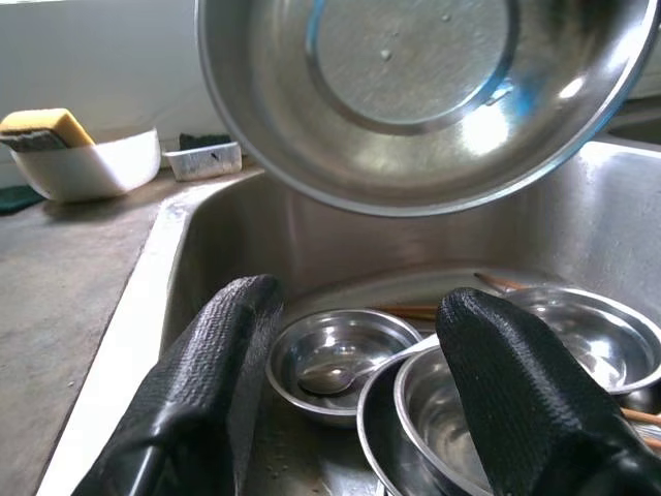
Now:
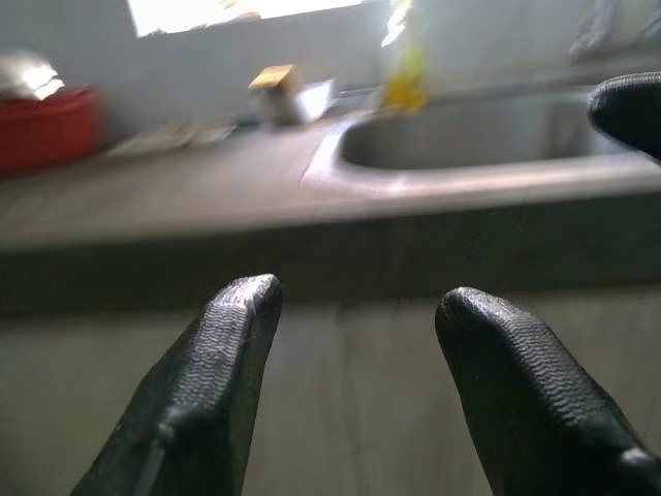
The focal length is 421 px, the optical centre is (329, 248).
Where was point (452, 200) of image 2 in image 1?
out of view
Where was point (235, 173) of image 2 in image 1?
out of view
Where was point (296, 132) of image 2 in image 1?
[96, 220]
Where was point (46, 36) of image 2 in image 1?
out of view
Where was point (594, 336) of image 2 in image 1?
out of view
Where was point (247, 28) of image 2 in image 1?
out of view
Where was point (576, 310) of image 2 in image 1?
out of view
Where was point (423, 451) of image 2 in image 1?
out of view
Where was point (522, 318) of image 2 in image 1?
on the gripper
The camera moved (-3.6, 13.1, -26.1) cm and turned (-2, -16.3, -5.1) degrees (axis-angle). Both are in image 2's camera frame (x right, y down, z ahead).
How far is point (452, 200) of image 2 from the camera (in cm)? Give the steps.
Match in image 1: out of view, so can't triangulate
Depth by eye ≈ 27.9 cm
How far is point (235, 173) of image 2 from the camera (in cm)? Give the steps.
Match in image 1: out of view, so can't triangulate
Depth by eye ≈ 47.1 cm
